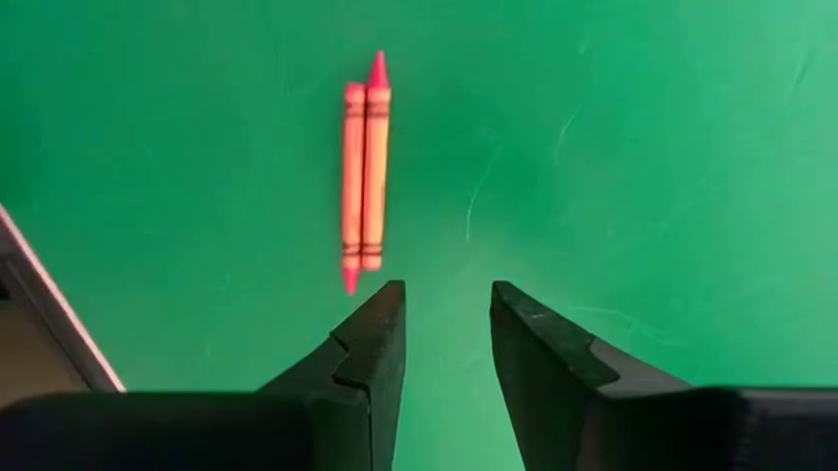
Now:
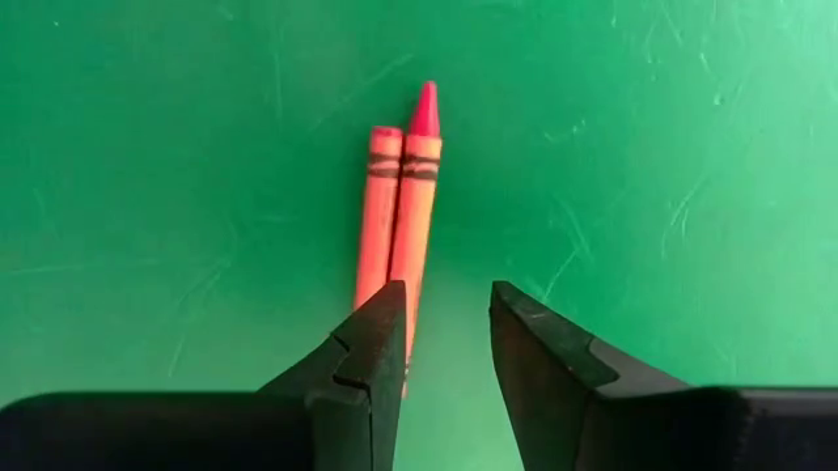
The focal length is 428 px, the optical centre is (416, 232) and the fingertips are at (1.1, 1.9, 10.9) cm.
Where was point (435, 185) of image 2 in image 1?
[388, 120]
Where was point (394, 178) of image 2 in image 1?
[361, 118]
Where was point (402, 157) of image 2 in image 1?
[365, 103]
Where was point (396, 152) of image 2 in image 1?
[361, 100]
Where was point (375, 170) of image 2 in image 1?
[349, 113]
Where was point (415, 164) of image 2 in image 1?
[374, 107]
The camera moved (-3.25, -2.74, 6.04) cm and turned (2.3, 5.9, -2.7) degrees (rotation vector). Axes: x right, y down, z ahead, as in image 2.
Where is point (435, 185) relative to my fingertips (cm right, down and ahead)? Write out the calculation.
Match in image 1: (388, 120)
Lens distortion: small
Without the rotation = (388, 120) rotated by (-2.3, -5.9, 2.7) degrees = (349, 135)
Disparity in x = 349 - 435 = -86 px
Pixels from centre = 349 - 416 = -67 px
Depth = (focal length · move right - pixels from centre · move ahead) / disparity = (428 · (-3.25) - (-67) · 6.04) / (-86) = (-1391 - (-404.68)) / (-86) = -986.32 / (-86) = 11.5 cm
Right of the camera = (x - centre x) · depth / focal length = (435 - 416) · 11.5 / 428 = 0.5 cm
Down from the camera = (y - centre y) · depth / focal length = (185 - 232) · 11.5 / 428 = -1.3 cm
From the fingertips = (right, down, depth) - fingertips = (0.5, -1.3, 11.5) - (1.1, 1.9, 10.9) = (-0.6, -3.2, 0.6) cm
Between the fingers? no
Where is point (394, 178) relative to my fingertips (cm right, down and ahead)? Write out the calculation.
Match in image 1: (361, 118)
Lens distortion: small
Without the rotation = (361, 118) rotated by (-2.3, -5.9, 2.7) degrees = (321, 131)
Disparity in x = 321 - 394 = -73 px
Pixels from centre = 321 - 416 = -95 px
Depth = (focal length · move right - pixels from centre · move ahead) / disparity = (428 · (-3.25) - (-95) · 6.04) / (-73) = (-1391 - (-573.8)) / (-73) = -817.2 / (-73) = 11.2 cm
Right of the camera = (x - centre x) · depth / focal length = (394 - 416) · 11.2 / 428 = -0.6 cm
Down from the camera = (y - centre y) · depth / focal length = (178 - 232) · 11.2 / 428 = -1.4 cm
From the fingertips = (right, down, depth) - fingertips = (-0.6, -1.4, 11.2) - (1.1, 1.9, 10.9) = (-1.7, -3.3, 0.3) cm
Between the fingers? no
